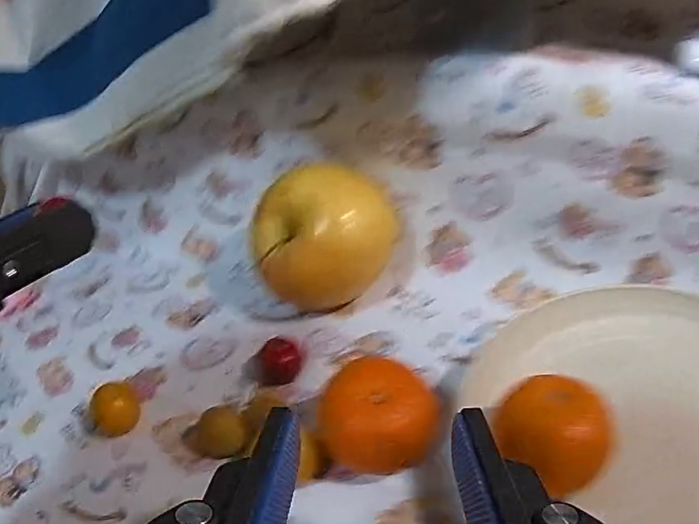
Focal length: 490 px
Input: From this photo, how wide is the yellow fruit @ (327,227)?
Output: 8.6 cm
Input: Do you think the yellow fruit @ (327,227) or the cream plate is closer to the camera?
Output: The cream plate
